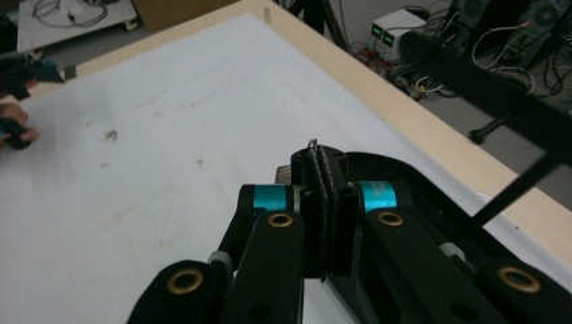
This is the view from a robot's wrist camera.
What is the depth value of the spot at pixel (270, 193), in cm? No need to be exact.
9 cm.

Please report the distance between the lens and the spot at pixel (424, 22). Report lengths in cm. No need to be exact.
146 cm.

Quick one: depth of the spot at pixel (405, 115), in cm? No need to be exact.
41 cm.

